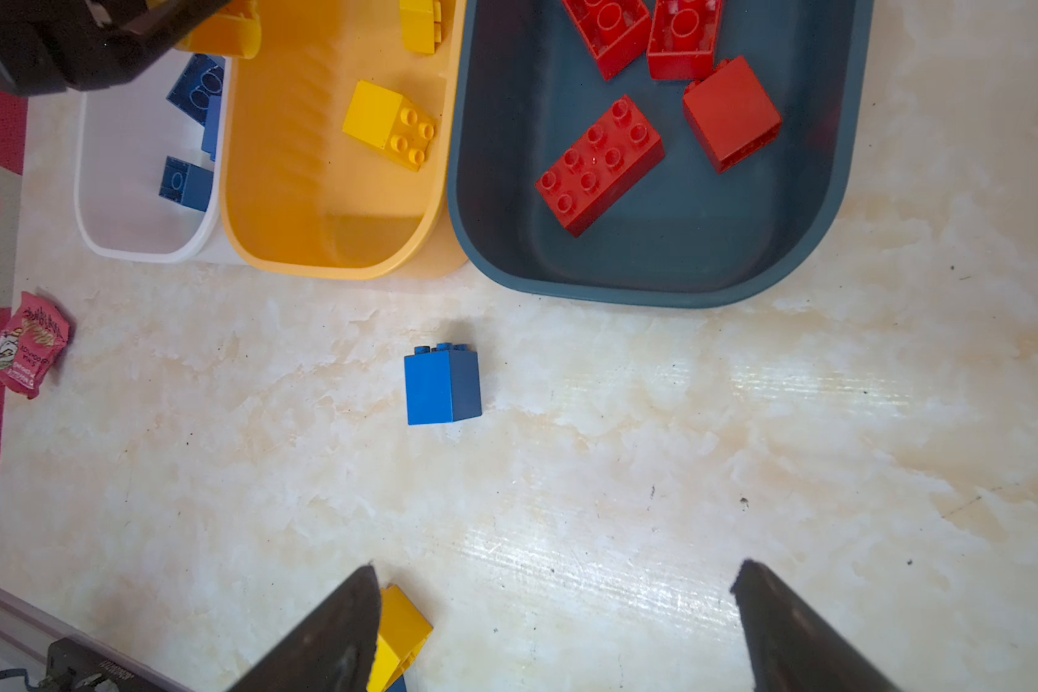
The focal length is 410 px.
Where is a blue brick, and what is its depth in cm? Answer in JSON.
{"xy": [444, 397], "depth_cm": 23.4}
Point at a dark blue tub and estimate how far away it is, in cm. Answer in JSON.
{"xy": [702, 236], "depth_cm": 21.6}
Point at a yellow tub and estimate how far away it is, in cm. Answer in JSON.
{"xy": [329, 213], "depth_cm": 30.2}
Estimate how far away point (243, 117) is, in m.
0.254
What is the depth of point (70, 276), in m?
0.424
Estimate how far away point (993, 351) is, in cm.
17.8
